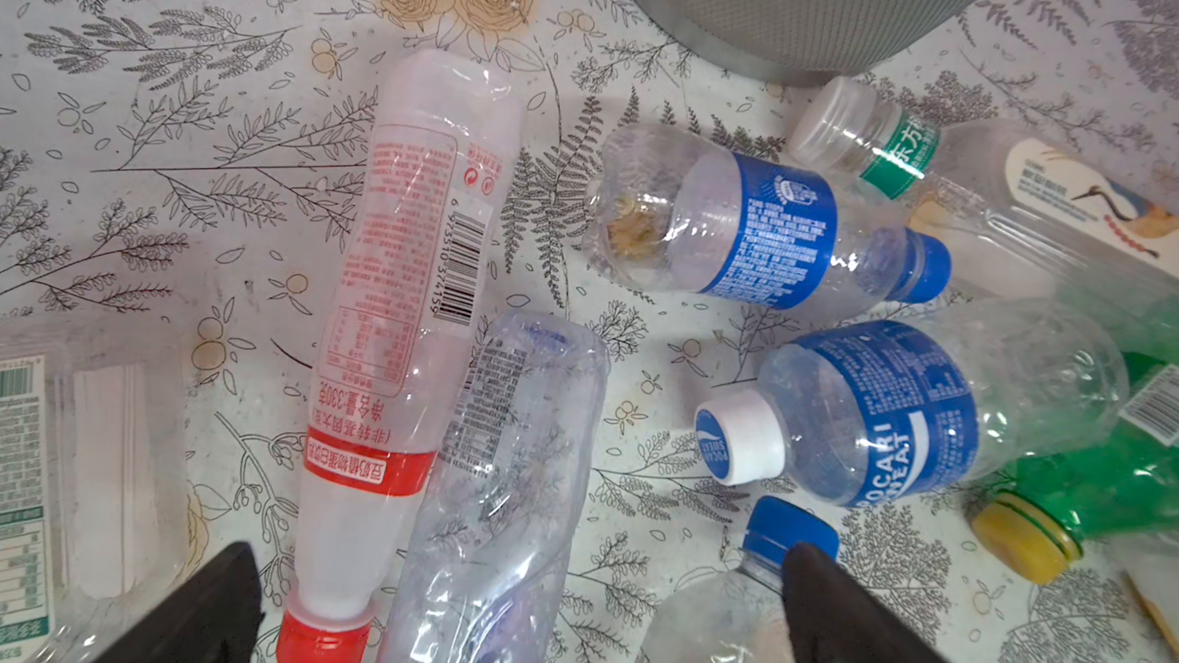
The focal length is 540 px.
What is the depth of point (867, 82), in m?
0.30
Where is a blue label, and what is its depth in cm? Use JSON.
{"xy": [774, 270], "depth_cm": 20.7}
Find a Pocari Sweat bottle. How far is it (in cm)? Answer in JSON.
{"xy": [720, 223], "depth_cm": 19.8}
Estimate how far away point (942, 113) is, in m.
0.30
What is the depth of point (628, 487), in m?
0.23
